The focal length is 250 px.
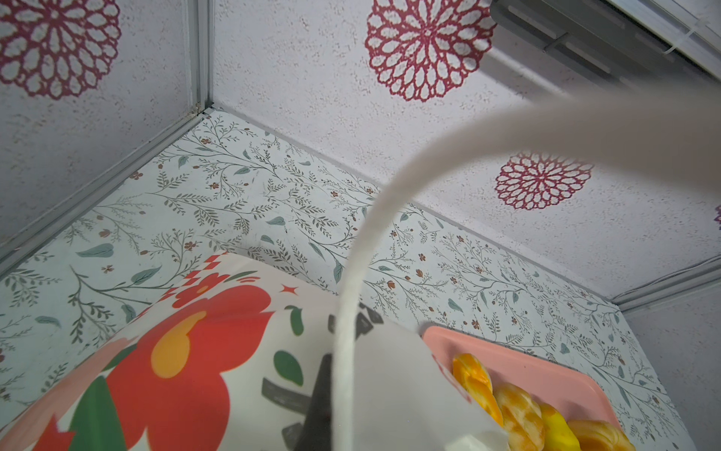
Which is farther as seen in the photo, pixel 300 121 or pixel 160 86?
pixel 300 121

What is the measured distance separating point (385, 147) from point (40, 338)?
0.58 meters

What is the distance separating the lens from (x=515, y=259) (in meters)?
0.62

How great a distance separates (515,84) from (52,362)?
28.06 inches

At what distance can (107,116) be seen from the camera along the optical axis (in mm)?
384

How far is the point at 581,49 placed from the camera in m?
0.31

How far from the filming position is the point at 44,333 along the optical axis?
247mm

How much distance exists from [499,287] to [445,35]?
0.47m

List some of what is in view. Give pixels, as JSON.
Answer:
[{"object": "cord handle", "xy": [351, 312]}]

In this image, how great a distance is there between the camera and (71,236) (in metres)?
0.30

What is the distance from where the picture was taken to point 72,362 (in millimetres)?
243

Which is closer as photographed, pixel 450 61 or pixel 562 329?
pixel 450 61

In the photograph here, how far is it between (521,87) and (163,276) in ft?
2.06

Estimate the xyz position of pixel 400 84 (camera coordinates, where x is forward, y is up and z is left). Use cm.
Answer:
(48.5, 24.9, -11.7)

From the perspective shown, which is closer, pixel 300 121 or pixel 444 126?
pixel 444 126

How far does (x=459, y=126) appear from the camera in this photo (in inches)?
20.14

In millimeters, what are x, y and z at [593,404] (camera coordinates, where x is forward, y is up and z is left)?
(445, -297, -448)

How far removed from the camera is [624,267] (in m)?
0.64
